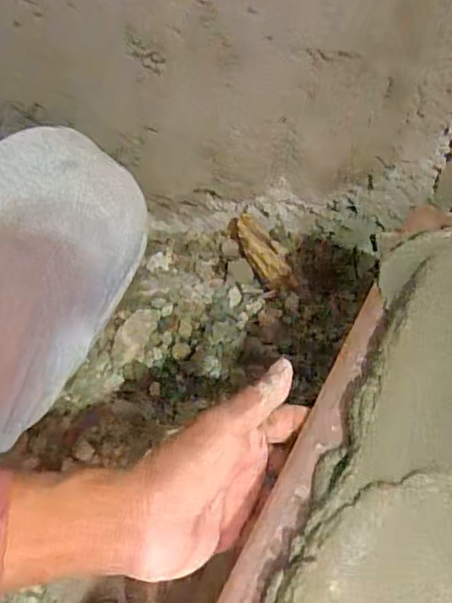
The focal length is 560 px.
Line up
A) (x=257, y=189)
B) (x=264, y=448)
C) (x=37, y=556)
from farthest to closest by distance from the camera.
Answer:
(x=257, y=189) > (x=264, y=448) > (x=37, y=556)

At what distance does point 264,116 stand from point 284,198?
0.126 m

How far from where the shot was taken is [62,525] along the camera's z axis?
0.309 meters

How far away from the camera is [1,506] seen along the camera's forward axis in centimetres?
30.7

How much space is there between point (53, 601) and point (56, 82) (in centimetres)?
46.2

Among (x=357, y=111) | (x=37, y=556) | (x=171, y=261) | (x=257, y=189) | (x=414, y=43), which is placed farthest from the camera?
(x=171, y=261)

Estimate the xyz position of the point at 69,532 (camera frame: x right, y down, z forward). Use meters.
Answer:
(-0.081, 0.119, 0.309)

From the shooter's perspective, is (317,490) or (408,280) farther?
(408,280)

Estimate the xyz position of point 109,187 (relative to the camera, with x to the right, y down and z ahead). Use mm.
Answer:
(-68, -67, 330)

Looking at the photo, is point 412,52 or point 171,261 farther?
point 171,261

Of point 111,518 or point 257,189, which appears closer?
point 111,518

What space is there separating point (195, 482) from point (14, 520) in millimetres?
93

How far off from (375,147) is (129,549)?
1.545ft

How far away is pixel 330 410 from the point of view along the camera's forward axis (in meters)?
0.358

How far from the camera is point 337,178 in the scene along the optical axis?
2.108 ft

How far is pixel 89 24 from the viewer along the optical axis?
1.596 feet

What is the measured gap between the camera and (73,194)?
317mm

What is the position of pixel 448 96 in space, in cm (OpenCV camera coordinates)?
(22.7, -20.9, 54.1)

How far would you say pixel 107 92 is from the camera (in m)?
0.539

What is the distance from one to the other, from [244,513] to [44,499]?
0.422ft

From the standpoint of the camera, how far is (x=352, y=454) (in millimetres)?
335

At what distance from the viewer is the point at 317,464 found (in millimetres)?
342

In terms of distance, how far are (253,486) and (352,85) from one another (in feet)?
1.262
